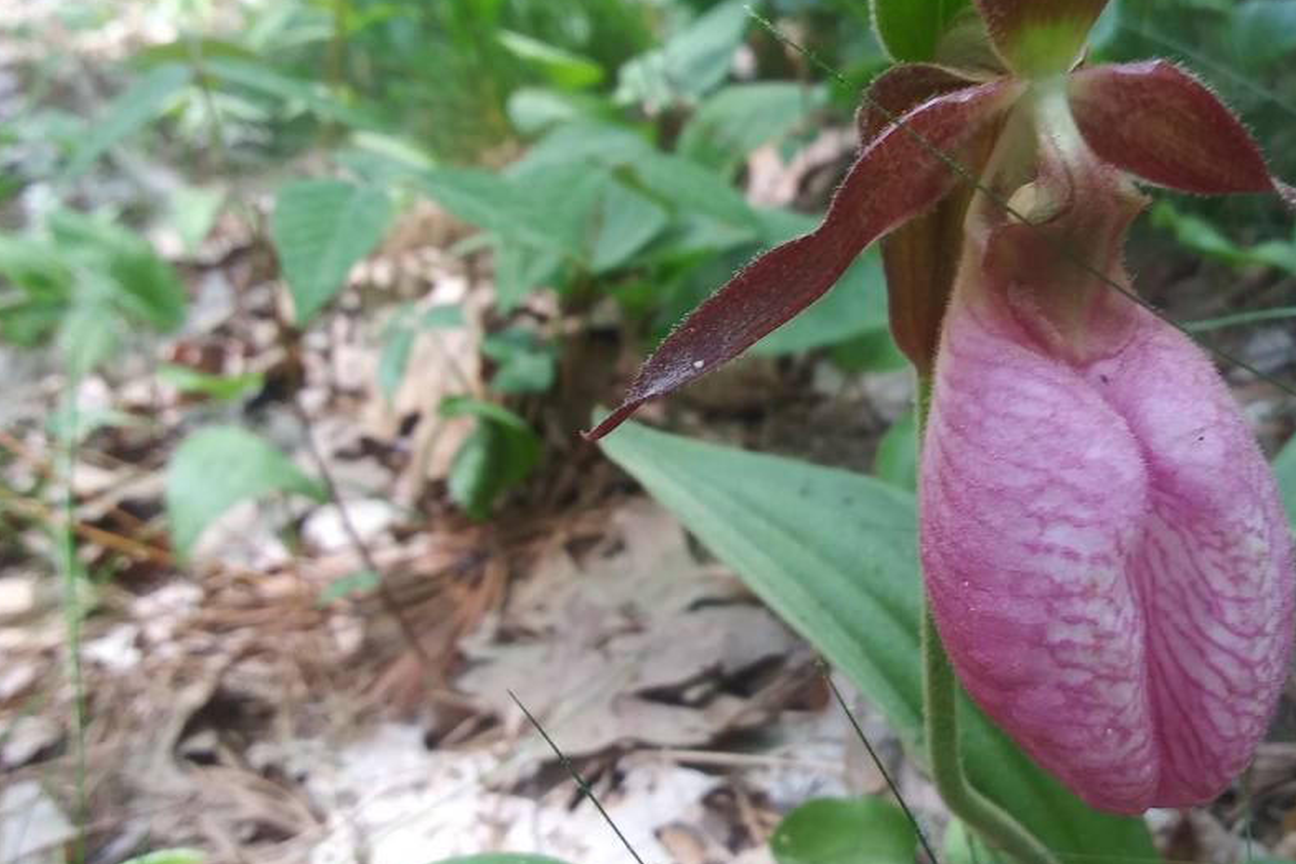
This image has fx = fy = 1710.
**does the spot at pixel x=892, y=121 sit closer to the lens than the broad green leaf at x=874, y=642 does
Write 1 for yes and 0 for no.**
1

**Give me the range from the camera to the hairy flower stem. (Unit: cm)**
21.5 cm

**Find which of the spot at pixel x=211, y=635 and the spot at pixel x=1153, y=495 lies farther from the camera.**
The spot at pixel x=211, y=635

